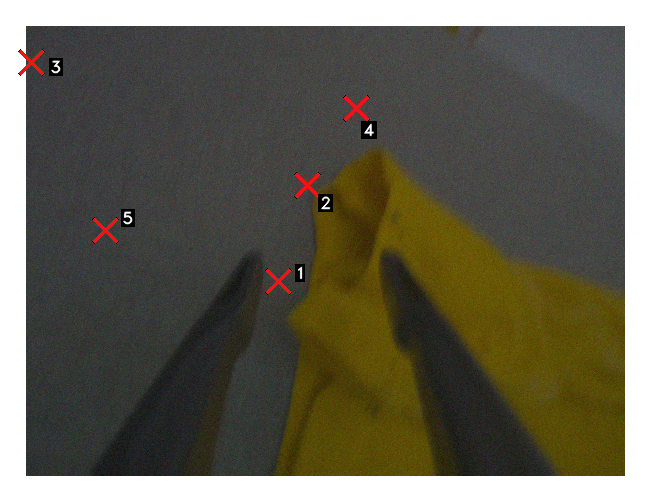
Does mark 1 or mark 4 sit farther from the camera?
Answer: mark 4
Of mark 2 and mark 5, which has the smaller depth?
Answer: mark 5
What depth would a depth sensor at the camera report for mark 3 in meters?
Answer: 0.134
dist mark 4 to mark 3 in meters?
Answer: 0.184
